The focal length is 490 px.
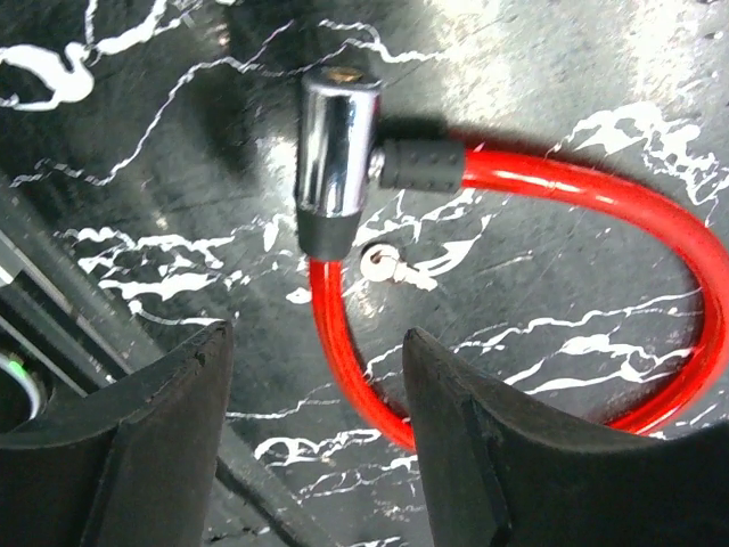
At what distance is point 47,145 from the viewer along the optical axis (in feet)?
0.525

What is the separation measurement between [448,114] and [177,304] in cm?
13.3

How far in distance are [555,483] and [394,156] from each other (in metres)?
0.119

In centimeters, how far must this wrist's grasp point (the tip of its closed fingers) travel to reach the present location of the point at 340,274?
4.6

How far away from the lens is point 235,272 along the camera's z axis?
0.198 m

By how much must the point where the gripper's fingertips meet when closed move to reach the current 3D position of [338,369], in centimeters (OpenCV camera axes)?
(0.3, 2.5, 7.5)

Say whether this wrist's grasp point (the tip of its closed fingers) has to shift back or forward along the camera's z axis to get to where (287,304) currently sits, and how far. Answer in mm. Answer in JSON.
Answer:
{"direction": "forward", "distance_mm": 62}

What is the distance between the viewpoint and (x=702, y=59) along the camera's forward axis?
161 mm

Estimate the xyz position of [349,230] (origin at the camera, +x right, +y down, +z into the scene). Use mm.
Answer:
(-5, -14, 163)

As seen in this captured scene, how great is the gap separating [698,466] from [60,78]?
18.0 cm

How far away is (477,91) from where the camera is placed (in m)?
0.161

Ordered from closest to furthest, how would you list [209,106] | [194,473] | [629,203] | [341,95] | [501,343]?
[194,473]
[341,95]
[209,106]
[629,203]
[501,343]

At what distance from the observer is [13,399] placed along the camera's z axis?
0.193m

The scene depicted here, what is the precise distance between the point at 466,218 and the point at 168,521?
0.472 feet

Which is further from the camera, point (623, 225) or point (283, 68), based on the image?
point (623, 225)

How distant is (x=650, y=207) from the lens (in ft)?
0.595

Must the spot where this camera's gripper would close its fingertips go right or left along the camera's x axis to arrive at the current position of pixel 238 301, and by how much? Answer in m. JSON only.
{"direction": "left", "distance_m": 0.039}

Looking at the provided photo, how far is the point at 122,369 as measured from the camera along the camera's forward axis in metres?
0.238

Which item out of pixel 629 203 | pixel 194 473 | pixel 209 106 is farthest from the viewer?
pixel 629 203

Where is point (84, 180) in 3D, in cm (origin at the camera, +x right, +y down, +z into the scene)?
(-10.1, -3.3, 16.9)

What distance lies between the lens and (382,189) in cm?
18.0

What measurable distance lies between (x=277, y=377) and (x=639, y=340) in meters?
0.171

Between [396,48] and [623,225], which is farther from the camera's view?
[623,225]

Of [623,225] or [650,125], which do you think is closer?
[650,125]

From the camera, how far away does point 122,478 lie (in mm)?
66

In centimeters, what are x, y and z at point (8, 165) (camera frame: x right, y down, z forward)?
(-12.6, -3.8, 16.3)

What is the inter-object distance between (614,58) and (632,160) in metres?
0.038
